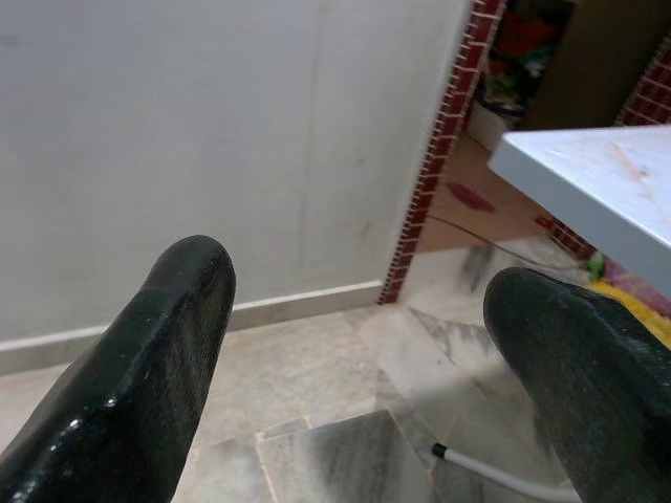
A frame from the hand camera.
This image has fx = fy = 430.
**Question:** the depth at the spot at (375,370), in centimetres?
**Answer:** 104.7 centimetres, roughly.

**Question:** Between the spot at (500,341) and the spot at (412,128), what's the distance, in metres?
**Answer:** Close to 0.886 metres.

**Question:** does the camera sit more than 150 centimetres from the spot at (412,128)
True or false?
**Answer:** False.

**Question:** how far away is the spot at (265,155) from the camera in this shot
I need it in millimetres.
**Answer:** Roughly 832 millimetres.

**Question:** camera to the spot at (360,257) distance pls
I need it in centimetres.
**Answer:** I'd estimate 110.6 centimetres.

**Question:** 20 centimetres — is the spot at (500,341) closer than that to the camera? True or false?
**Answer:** True.

